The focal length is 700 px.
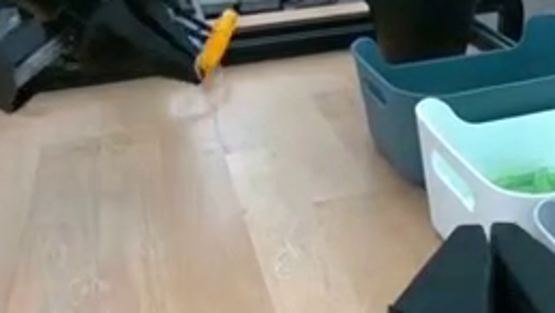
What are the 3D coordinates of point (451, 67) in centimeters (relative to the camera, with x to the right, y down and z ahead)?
(14.8, -7.6, 57.7)

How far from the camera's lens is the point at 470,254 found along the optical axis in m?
0.090

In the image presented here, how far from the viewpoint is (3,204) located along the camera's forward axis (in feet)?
1.769

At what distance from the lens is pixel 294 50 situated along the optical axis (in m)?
0.772

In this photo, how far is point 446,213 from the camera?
0.410 metres

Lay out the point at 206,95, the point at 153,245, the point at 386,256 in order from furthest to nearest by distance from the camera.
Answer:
the point at 206,95 → the point at 153,245 → the point at 386,256

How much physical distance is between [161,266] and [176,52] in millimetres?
141

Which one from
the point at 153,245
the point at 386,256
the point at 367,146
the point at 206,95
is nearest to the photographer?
the point at 386,256

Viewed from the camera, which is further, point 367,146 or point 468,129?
point 367,146

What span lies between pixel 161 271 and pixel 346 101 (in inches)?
10.68

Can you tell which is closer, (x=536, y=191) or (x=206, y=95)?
(x=536, y=191)

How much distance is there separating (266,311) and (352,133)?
22.7 centimetres

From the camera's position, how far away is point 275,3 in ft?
7.581

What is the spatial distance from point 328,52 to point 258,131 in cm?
20.6

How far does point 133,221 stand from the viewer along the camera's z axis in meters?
0.497

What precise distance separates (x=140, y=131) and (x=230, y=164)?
0.365ft

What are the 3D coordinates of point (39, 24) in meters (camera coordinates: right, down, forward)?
(-0.134, -0.077, 0.432)

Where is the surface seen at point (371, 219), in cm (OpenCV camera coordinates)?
(6.4, 4.2, 46.2)

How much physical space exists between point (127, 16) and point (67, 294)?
0.572 ft

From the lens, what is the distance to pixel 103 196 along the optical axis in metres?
0.536

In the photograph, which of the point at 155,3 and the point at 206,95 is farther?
the point at 206,95

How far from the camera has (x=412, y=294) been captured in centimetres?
7.8

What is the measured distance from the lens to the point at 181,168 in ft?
1.840
